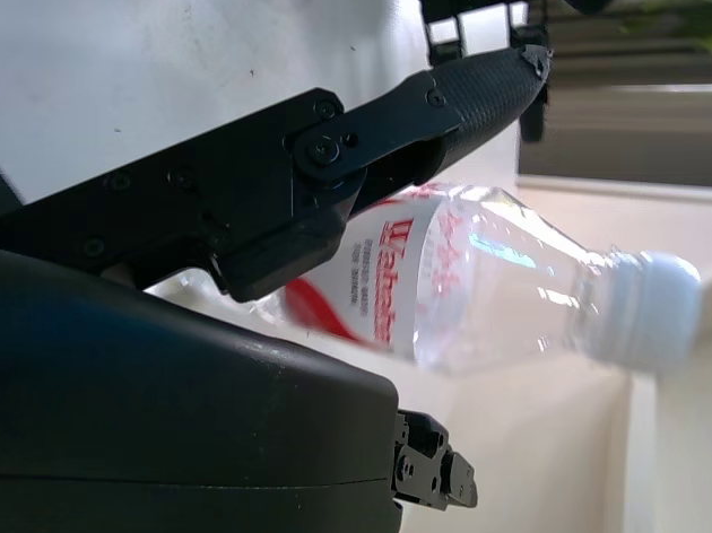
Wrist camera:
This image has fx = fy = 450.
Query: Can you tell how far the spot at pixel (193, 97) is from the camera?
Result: about 16.7 centimetres
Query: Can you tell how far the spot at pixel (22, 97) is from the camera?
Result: about 12.2 centimetres
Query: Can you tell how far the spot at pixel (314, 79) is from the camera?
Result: about 22.7 centimetres
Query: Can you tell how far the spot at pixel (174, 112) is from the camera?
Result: about 16.1 centimetres
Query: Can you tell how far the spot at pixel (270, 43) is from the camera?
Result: about 19.6 centimetres
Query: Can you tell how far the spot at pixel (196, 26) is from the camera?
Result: about 16.3 centimetres
